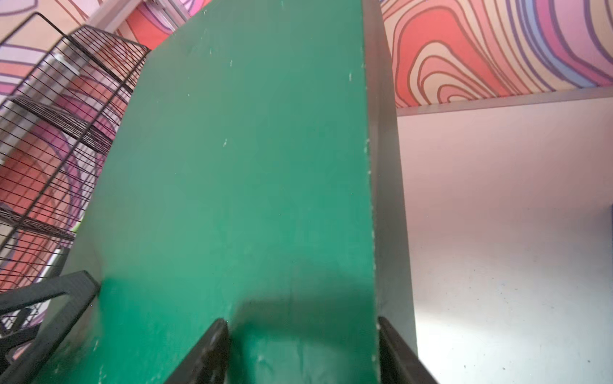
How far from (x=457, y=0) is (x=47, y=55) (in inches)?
23.52

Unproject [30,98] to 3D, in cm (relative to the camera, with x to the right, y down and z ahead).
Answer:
(-40.7, -12.9, 35.2)

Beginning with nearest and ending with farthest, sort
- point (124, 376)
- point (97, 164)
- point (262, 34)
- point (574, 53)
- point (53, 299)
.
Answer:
point (124, 376) → point (262, 34) → point (53, 299) → point (574, 53) → point (97, 164)

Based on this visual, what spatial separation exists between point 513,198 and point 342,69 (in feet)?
1.20

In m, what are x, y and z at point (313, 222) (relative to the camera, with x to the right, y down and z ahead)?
(0.002, 0.009, 0.081)

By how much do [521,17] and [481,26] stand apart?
0.142ft

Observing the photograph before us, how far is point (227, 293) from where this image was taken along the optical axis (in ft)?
0.30

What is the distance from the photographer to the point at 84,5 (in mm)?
399

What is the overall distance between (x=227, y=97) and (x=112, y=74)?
431mm

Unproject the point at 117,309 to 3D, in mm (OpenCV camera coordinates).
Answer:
(-103, 60, 130)

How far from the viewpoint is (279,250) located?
85mm

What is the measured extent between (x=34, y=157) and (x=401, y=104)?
629 millimetres

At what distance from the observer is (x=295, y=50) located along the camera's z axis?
120 millimetres

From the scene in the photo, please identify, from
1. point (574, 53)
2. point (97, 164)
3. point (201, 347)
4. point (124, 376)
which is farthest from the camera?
point (97, 164)

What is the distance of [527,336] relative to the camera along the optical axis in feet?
0.88

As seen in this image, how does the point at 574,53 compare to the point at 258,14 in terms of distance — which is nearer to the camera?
the point at 258,14

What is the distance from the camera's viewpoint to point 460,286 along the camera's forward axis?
315 mm

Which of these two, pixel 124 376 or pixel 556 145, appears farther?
pixel 556 145

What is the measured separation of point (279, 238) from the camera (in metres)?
0.09

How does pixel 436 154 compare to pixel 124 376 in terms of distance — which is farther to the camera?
pixel 436 154

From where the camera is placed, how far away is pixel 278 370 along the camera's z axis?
6.9 cm

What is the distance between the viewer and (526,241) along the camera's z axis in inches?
12.10

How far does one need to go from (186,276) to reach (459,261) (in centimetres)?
34.4
